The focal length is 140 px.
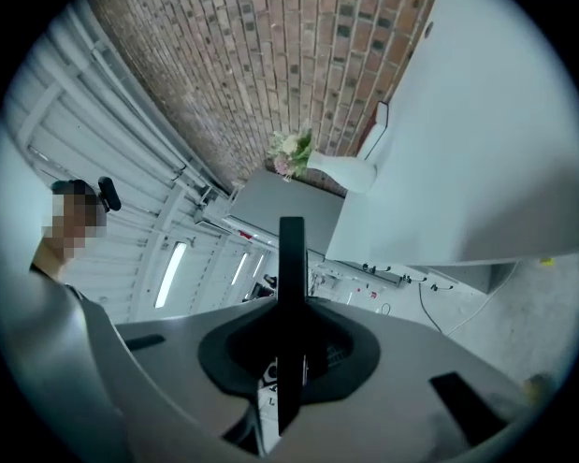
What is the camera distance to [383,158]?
331mm

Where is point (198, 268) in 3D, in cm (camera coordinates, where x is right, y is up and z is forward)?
(-226.0, -95.8, 312.8)

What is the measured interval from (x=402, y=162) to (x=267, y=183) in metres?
1.032

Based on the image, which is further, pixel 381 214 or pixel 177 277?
pixel 177 277

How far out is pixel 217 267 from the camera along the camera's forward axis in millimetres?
3722

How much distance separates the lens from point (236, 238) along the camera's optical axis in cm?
409.7

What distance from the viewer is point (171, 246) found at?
82.95 inches

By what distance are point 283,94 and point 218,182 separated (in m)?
2.217

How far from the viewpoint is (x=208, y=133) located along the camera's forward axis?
1000mm

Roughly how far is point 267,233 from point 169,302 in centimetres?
323.1

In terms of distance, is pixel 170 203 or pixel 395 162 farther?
pixel 170 203

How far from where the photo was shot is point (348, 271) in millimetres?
970

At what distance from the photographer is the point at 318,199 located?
1083mm

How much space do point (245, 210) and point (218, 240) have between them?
115.22 inches

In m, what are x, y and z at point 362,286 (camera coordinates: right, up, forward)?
(0.885, -0.681, 1.554)

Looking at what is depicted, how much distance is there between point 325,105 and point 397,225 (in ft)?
2.101

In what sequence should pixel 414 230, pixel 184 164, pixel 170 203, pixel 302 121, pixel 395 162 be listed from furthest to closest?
pixel 170 203 → pixel 184 164 → pixel 302 121 → pixel 395 162 → pixel 414 230

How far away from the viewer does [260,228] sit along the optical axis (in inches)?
41.36

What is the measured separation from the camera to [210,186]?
1.991 metres

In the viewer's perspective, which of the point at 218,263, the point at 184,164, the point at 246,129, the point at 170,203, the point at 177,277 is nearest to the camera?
the point at 246,129

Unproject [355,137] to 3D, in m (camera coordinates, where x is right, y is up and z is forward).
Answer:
(0.344, 0.479, 0.598)

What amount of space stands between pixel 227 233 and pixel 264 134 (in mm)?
2902

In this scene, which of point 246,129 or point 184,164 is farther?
point 184,164
